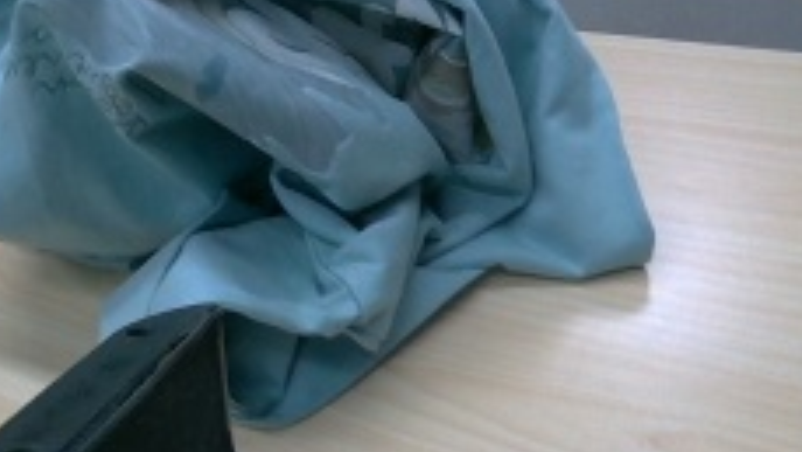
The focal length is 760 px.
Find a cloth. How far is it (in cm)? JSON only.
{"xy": [288, 120], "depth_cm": 23.2}
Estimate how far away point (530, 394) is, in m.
0.26
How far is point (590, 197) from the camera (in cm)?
30.2
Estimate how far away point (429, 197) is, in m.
0.32
